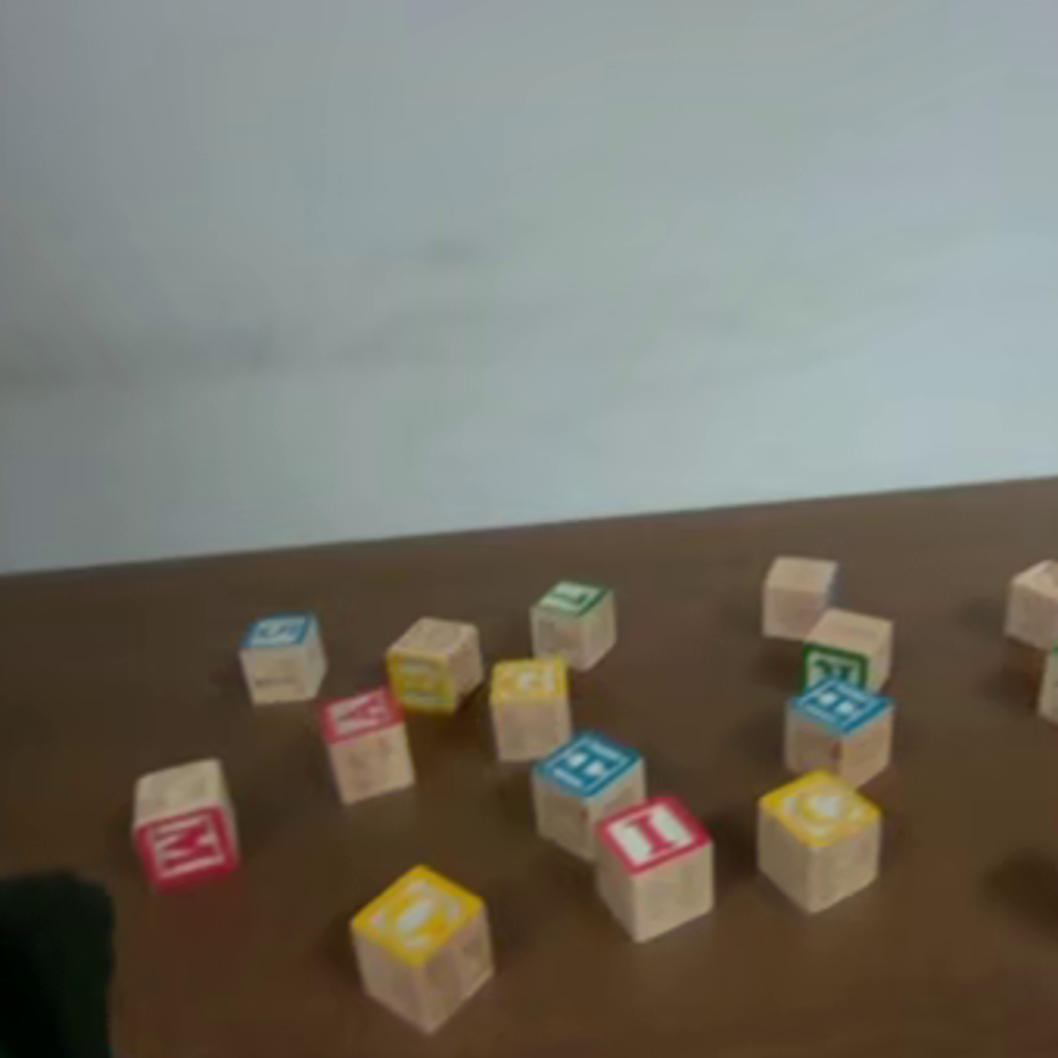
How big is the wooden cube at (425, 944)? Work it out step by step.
Physical size ≈ 4.8 cm
Endpoints: (370, 996), (477, 896)
Size in the image = √((477 − 370)² + (996 − 896)²) = 146 px
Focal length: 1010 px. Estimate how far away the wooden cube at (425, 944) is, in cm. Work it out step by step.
Depth = focal length × physical size / size in the image = 1010 × 4.8 / 146 = 33.2 cm
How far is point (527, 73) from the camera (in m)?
0.535
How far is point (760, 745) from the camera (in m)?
0.427
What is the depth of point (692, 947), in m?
0.332
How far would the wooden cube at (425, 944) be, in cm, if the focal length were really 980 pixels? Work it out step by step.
Depth = focal length × physical size / size in the image = 980 × 4.8 / 146 = 32.2 cm
